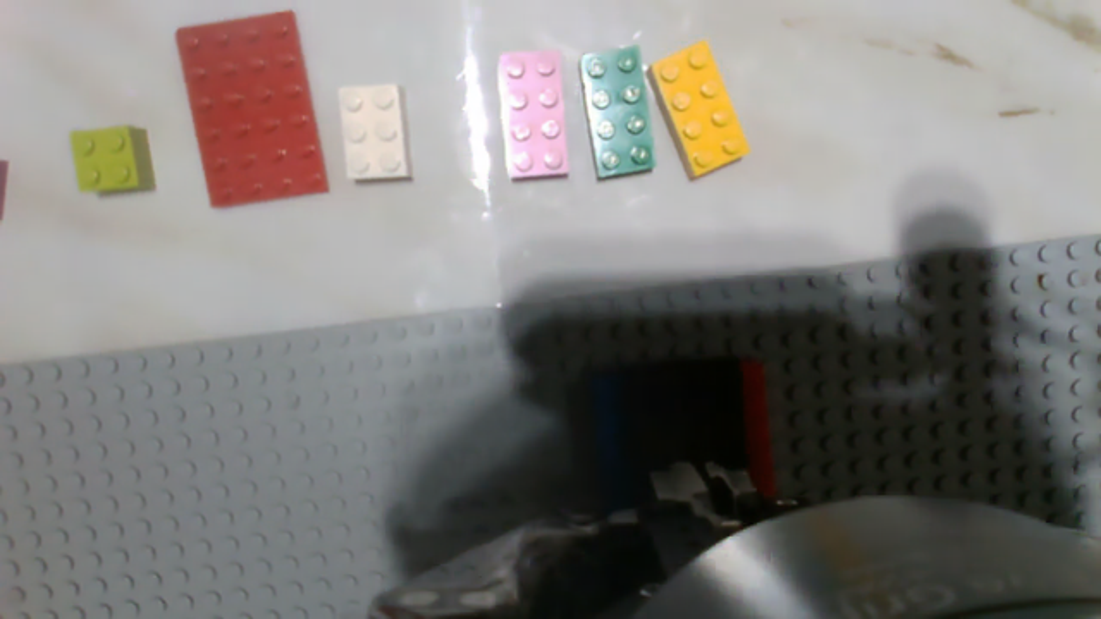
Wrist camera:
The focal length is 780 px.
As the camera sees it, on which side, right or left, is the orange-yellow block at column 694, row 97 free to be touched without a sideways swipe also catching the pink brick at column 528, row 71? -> right
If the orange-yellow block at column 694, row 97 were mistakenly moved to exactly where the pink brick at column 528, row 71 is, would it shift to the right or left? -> left
